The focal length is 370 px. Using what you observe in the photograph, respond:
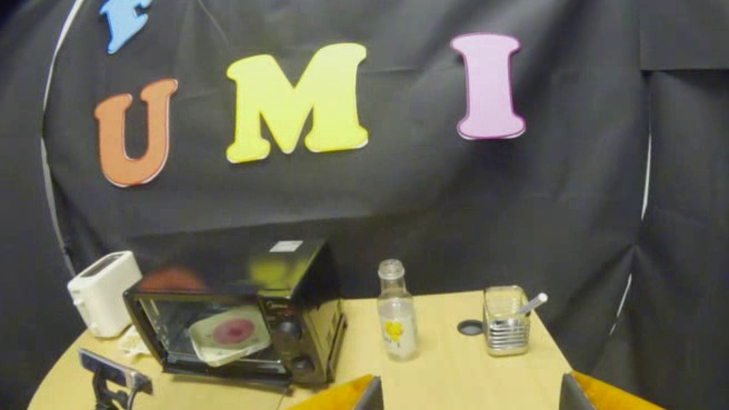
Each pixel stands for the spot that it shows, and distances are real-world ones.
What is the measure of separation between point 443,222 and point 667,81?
0.664 meters

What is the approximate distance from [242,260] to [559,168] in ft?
2.268

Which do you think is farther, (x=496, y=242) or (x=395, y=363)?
(x=496, y=242)

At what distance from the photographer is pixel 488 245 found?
2.547ft

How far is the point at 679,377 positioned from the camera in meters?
0.490

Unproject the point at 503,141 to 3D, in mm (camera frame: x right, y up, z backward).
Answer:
(294, 163, -722)

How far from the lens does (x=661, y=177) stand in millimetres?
614

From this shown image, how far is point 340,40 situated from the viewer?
72.6 cm

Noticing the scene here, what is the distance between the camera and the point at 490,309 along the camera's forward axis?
1.803 ft

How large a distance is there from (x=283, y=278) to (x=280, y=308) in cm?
5.9

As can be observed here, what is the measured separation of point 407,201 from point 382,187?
65 millimetres

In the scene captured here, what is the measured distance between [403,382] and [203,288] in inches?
13.73

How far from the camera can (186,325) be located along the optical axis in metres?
0.627

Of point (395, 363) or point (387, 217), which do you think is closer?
point (395, 363)

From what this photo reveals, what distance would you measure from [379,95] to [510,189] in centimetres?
37.5

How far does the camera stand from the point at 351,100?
753 mm

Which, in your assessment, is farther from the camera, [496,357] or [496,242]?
[496,242]

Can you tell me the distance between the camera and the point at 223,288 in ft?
1.595

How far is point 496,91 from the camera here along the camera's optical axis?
2.290 ft

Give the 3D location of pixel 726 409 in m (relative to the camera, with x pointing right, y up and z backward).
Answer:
(0.711, -0.474, -0.311)

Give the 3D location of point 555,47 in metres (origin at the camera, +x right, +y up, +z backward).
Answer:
(0.393, 0.425, -0.650)
